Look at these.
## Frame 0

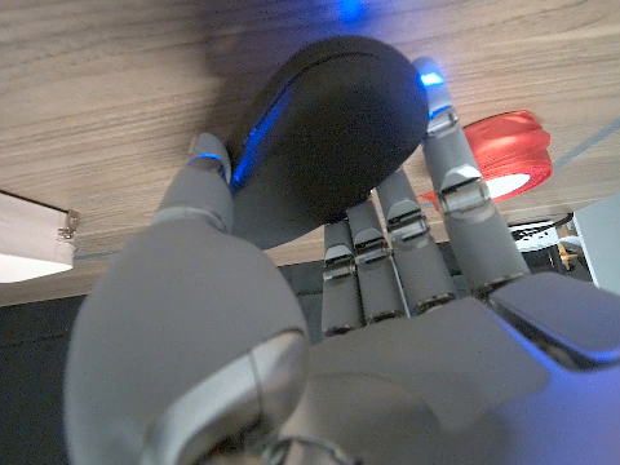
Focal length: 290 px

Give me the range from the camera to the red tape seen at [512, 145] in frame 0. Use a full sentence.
The scene depth at the red tape seen at [512, 145] in frame 0 is 0.233 m.

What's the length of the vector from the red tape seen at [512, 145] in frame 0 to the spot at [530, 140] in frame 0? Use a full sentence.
Between the red tape seen at [512, 145] in frame 0 and the spot at [530, 140] in frame 0, the distance is 0.016 m.

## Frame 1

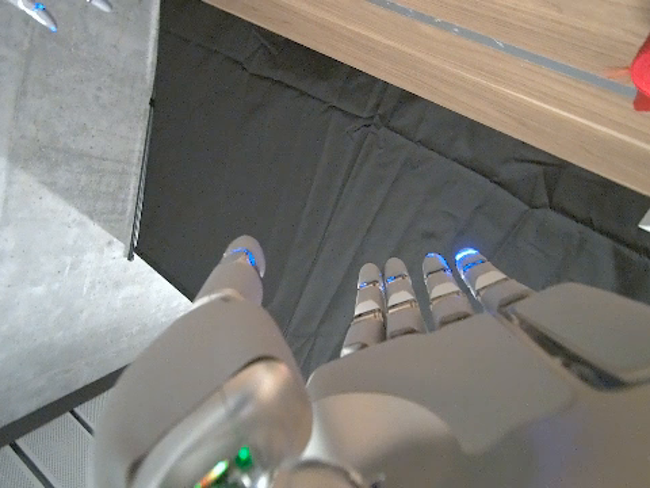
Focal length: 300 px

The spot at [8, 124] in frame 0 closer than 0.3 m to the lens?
yes

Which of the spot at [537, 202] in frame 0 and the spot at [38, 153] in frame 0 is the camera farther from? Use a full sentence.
Between the spot at [537, 202] in frame 0 and the spot at [38, 153] in frame 0, the one lying at greater depth is the spot at [537, 202] in frame 0.

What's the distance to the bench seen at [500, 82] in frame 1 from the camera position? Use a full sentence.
From where the picture was taken, the bench seen at [500, 82] in frame 1 is about 0.431 m away.

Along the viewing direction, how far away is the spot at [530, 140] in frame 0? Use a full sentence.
The camera is separated from the spot at [530, 140] in frame 0 by 0.235 m.

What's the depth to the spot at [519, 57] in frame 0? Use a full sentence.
The estimated depth of the spot at [519, 57] in frame 0 from the camera is 0.198 m.

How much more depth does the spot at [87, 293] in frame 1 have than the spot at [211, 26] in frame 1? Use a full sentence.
The camera's distance to the spot at [87, 293] in frame 1 is greater than its distance to the spot at [211, 26] in frame 1 by 0.236 m.

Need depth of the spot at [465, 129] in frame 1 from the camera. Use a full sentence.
Looking through the camera, the spot at [465, 129] in frame 1 is about 0.689 m away.

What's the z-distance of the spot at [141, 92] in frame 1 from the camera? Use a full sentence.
The scene depth at the spot at [141, 92] in frame 1 is 1.044 m.

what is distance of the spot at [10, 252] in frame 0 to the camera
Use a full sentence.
From where the picture was taken, the spot at [10, 252] in frame 0 is about 0.242 m away.

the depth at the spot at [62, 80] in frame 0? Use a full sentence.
Judging by eye, the spot at [62, 80] in frame 0 is 0.162 m from the camera.

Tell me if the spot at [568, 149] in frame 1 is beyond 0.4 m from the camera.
yes

